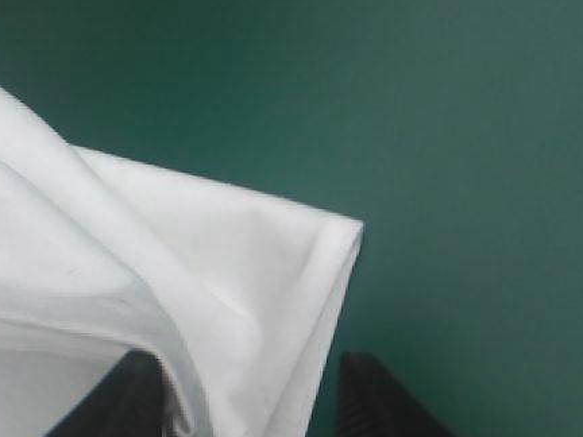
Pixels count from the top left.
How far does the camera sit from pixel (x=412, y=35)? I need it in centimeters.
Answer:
19.5 centimeters
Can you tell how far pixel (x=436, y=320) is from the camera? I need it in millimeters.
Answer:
184 millimeters
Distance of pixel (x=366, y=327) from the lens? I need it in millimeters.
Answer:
187 millimeters
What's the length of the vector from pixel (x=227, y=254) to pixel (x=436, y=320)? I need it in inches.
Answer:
2.4 inches
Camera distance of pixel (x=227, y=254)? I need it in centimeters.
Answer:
16.9 centimeters
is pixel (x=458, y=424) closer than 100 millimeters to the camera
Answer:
nope
